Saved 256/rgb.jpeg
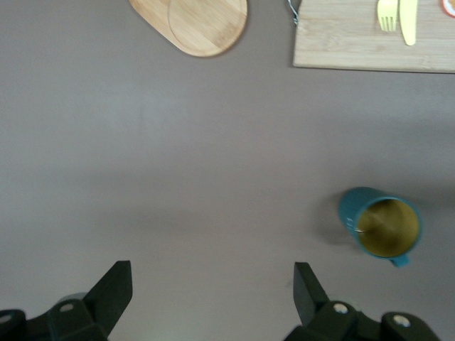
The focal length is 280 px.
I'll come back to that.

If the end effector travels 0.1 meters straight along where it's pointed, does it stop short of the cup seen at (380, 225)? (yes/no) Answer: Yes.
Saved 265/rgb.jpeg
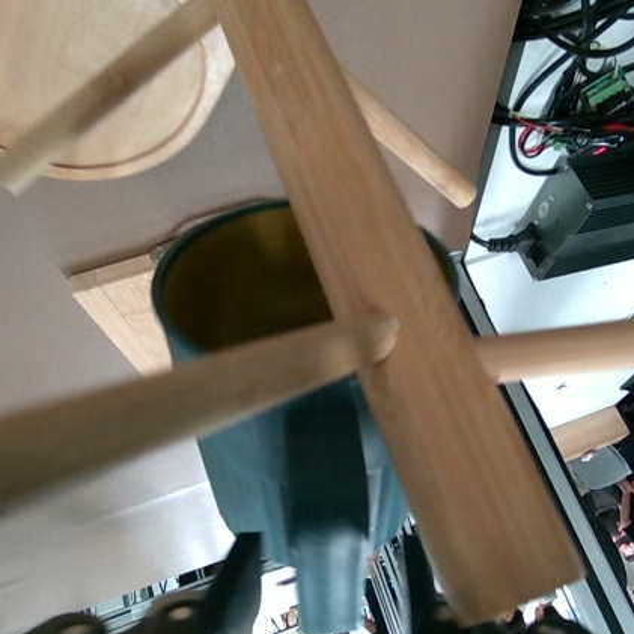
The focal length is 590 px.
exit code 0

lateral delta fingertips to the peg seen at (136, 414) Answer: 0.021 meters left.
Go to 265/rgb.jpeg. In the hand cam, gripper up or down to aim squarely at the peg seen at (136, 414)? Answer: Up.
